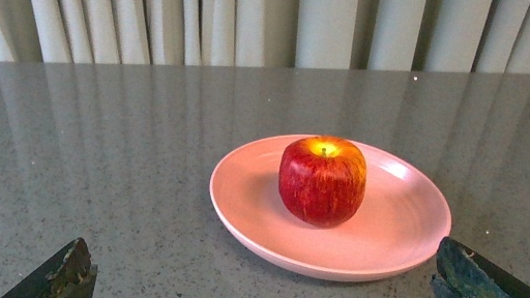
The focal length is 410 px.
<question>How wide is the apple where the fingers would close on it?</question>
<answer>Around 0.066 m.</answer>
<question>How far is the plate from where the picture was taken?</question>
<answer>Around 0.332 m.</answer>
